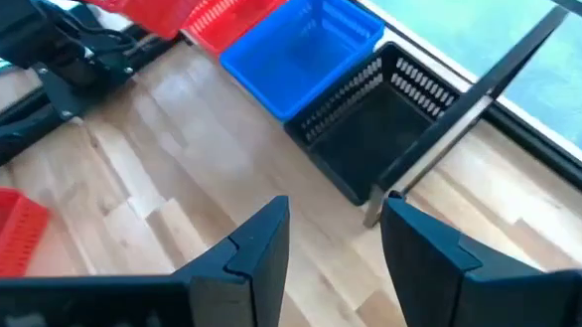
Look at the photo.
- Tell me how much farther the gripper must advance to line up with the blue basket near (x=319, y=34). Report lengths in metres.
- 0.358 metres
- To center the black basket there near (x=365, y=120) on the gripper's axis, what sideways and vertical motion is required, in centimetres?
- 5.7 centimetres right, then 4.2 centimetres down
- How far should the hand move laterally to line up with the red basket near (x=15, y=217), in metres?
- 0.355 metres left
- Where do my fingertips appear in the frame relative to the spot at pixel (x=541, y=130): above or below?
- below
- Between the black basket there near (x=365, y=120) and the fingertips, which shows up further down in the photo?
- the fingertips
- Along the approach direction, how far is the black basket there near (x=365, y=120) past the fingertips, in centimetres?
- 27.2 centimetres
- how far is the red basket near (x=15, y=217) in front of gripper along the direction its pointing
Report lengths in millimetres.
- 227 millimetres
